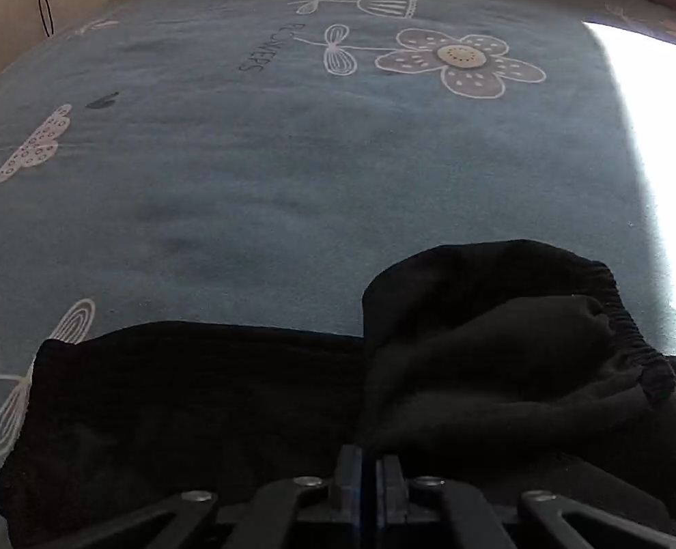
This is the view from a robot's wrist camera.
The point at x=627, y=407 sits 19 cm from the camera.
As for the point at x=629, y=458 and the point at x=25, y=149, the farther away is the point at x=25, y=149.
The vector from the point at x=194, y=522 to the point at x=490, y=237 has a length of 28 cm.
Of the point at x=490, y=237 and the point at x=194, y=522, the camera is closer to the point at x=194, y=522.
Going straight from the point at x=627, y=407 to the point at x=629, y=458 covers 2 cm.
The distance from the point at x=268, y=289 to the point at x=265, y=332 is 4 cm.
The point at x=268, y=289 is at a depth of 31 cm.
